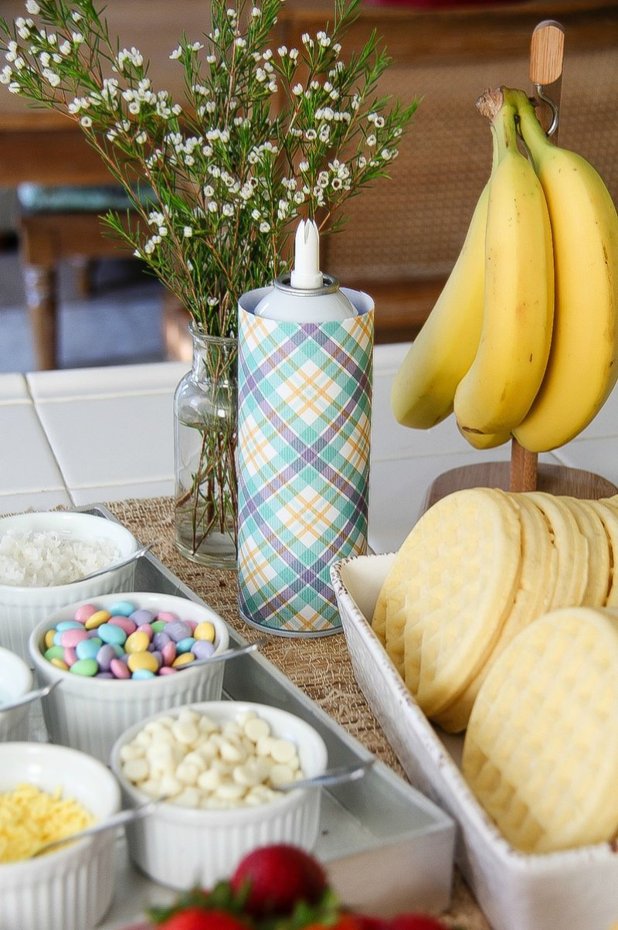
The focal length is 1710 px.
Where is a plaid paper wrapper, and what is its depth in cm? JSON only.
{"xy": [302, 465], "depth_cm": 83.6}
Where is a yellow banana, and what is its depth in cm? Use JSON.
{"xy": [509, 287], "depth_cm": 83.8}
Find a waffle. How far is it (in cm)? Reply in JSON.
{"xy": [521, 608], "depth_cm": 72.7}
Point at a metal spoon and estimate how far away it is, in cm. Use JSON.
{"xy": [104, 825], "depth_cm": 63.9}
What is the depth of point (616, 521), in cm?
75.7
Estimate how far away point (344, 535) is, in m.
0.853
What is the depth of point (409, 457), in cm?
110.9
